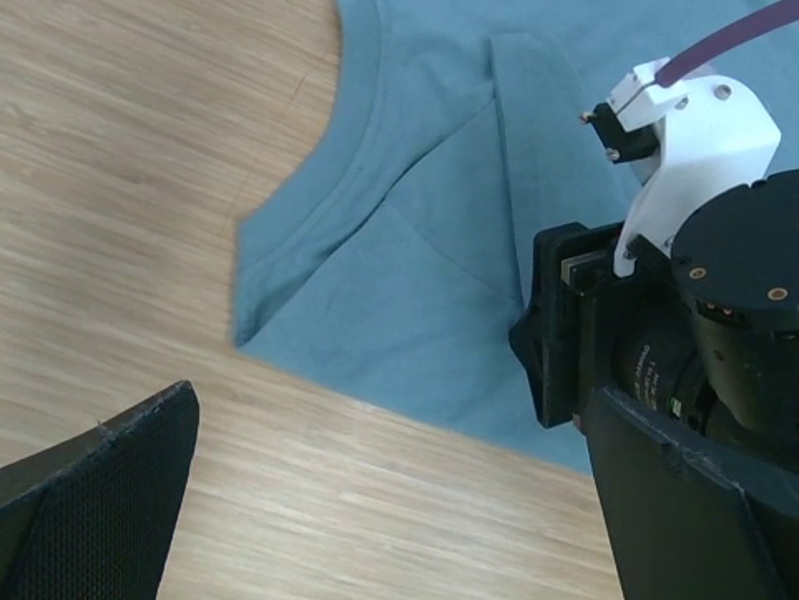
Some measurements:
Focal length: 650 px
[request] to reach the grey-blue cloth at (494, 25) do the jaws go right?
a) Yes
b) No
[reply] a) Yes
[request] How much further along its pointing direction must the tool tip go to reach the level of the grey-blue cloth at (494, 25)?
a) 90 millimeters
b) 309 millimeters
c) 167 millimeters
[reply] b) 309 millimeters
